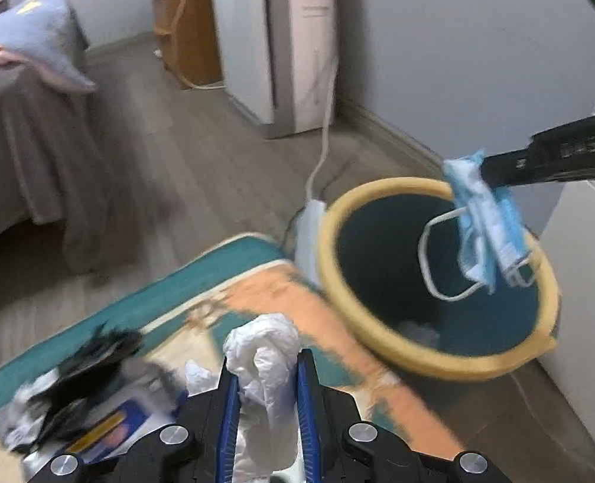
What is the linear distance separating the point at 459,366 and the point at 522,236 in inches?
4.66

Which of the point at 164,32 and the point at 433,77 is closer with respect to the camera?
the point at 433,77

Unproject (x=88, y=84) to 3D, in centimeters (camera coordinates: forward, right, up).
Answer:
(60.1, -41.3, 33.0)

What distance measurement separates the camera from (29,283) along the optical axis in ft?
2.132

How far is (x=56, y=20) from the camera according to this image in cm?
80.7

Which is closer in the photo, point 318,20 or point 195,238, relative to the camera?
point 195,238

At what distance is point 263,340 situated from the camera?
0.113m

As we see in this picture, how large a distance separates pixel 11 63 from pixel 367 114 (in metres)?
0.911

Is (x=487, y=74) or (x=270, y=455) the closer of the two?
(x=270, y=455)

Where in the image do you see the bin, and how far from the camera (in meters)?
(389, 340), 0.263 meters

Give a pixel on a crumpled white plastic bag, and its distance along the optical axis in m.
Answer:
(265, 358), 0.108 m

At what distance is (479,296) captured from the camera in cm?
43.9

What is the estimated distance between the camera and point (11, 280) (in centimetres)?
65.7

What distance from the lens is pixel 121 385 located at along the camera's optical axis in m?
0.217

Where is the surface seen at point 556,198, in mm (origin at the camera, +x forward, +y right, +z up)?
(565, 495, 94)

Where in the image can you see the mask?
[486, 222]

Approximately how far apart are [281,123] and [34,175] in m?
0.692

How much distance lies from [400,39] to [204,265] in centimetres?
76.0

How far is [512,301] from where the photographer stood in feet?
1.211

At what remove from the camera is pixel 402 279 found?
19.92 inches
